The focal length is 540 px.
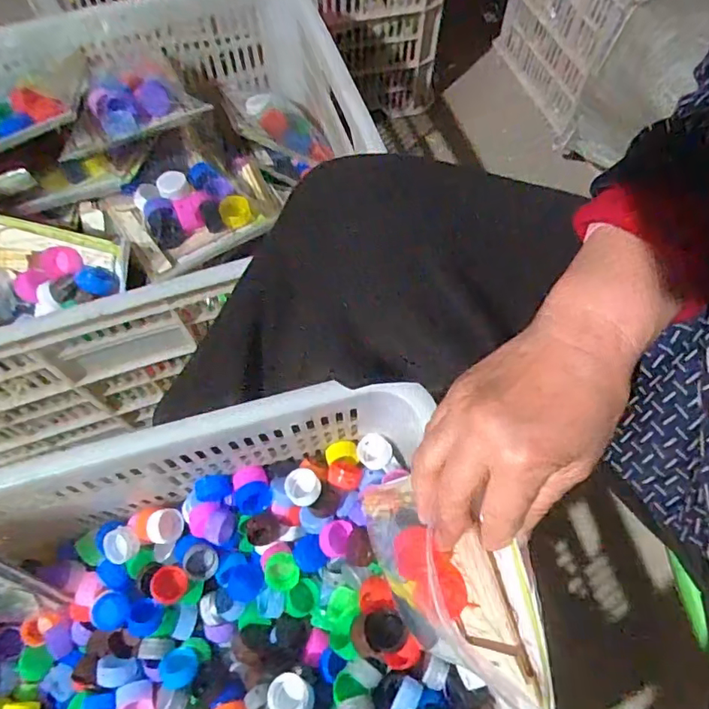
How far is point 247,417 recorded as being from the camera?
0.42 meters

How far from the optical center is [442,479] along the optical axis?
0.938ft

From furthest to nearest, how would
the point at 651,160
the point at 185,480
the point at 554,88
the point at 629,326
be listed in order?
the point at 554,88
the point at 185,480
the point at 651,160
the point at 629,326

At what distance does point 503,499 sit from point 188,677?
37.8cm

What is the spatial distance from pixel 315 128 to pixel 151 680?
2.164 feet

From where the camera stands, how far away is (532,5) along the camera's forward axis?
35.28 inches

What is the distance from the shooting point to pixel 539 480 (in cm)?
25.8

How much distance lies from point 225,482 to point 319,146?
446 millimetres

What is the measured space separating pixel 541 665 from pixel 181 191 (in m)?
0.53

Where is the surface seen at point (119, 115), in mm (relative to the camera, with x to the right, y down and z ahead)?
(-246, -249, 565)

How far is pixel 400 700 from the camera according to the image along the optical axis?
17.23 inches

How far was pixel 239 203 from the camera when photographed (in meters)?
0.58

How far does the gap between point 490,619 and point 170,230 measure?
0.49m

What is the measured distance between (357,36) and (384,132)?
0.19 meters

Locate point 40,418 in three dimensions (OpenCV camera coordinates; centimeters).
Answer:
(-35.0, 7.1, 60.2)

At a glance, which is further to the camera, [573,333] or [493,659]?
[493,659]

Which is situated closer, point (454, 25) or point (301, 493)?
point (301, 493)

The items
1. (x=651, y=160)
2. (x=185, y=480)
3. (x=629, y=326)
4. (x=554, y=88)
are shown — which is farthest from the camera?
(x=554, y=88)

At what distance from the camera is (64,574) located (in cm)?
56.3

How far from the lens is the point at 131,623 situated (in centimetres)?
50.5

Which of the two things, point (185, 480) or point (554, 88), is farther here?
point (554, 88)

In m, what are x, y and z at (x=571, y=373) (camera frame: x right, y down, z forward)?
(0.106, 0.009, 0.263)

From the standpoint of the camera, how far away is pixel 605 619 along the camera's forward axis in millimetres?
638
